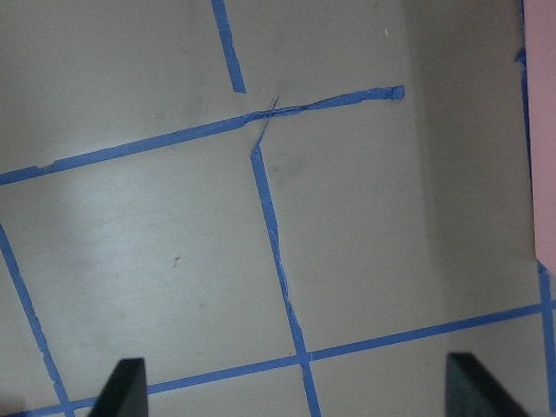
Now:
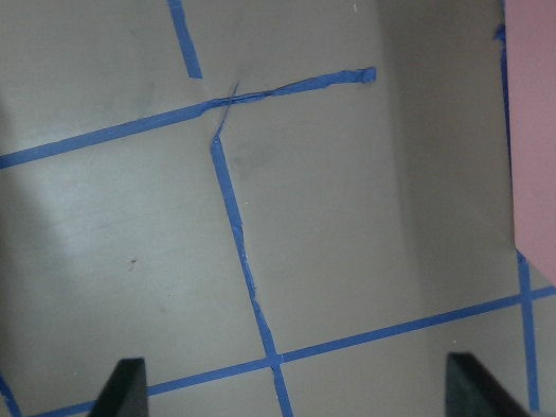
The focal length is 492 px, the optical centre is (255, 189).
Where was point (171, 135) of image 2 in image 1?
[215, 143]
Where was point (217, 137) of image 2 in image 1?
[257, 146]
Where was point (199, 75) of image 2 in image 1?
[243, 90]
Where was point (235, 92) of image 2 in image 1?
[275, 106]
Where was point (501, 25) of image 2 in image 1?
[522, 49]
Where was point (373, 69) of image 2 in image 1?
[402, 87]
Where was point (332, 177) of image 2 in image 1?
[362, 186]
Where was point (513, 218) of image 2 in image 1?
[533, 228]
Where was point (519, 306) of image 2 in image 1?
[540, 315]
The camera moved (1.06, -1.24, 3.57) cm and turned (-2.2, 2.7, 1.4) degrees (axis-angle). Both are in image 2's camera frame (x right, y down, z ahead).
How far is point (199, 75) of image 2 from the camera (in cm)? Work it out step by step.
Same point in image 1: (243, 90)
Lens distortion: small
Corrected for the turn = (243, 90) rotated by (2.2, -2.7, -1.4) degrees = (217, 71)
Shift in x = 217 − 199 = 18 px
Pixels from centre = 217 − 255 = -38 px
Depth = (focal length × move right − pixels from centre × move ahead) ÷ shift = (492 × 1.06 − (-38) × 3.57) ÷ 18 = (521.52 − (-135.66)) ÷ 18 = 657.18 ÷ 18 = 36.5 cm
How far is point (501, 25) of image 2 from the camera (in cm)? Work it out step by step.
Same point in image 1: (522, 49)
Lens distortion: small
Corrected for the turn = (522, 49) rotated by (2.2, -2.7, -1.4) degrees = (492, 26)
Shift in x = 492 − 501 = -9 px, too small to triangulate
Depth ≈ 37.3 cm
